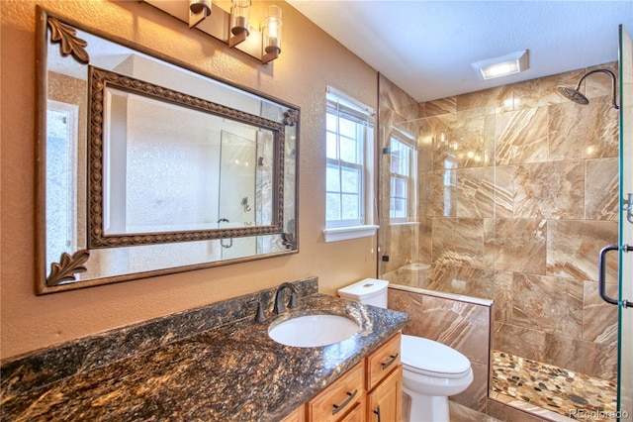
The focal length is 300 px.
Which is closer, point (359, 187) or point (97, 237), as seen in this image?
point (97, 237)

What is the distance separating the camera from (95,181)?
35.3 inches

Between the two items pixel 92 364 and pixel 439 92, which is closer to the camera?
pixel 92 364

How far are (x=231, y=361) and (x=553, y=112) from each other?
2.92m

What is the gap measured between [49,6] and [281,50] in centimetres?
91

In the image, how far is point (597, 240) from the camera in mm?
2229

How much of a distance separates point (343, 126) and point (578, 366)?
2551mm

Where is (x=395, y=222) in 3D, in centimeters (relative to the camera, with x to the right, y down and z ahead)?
(68, 10, 257)

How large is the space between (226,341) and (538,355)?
264cm

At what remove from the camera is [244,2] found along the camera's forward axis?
1234 millimetres

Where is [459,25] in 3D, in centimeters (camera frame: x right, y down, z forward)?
(83, -108, 174)

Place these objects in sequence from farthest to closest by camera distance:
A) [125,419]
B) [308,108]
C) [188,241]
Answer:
[308,108], [188,241], [125,419]

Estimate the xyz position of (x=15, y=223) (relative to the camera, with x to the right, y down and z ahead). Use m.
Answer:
(-0.80, 0.03, 0.79)

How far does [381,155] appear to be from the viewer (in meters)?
2.36

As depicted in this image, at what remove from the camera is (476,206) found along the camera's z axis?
2.73 meters

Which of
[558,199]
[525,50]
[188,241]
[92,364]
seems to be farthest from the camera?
[558,199]

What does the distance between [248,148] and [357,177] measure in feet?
3.39

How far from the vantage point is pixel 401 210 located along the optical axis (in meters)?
2.66

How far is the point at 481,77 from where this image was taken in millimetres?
2422

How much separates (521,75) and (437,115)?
0.73 meters

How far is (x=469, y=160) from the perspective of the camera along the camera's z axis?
108 inches

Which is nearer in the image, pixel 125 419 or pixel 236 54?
pixel 125 419

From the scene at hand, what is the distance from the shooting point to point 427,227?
2.96 meters
